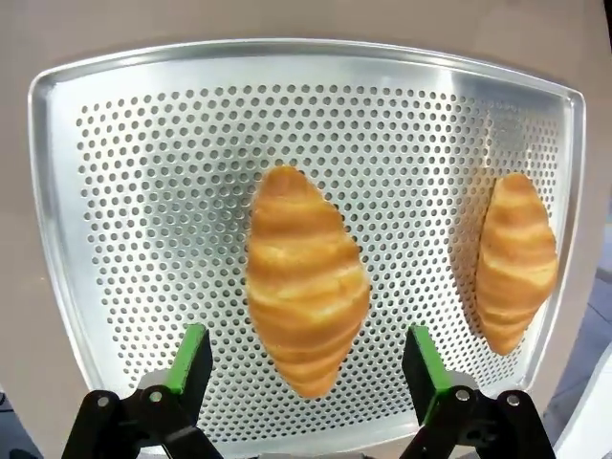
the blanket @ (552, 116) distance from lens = no blanket in this image
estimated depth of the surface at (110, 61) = 15 centimeters
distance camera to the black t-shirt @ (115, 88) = no black t-shirt in this image
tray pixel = (144, 191)
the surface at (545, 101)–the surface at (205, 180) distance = 26 centimeters
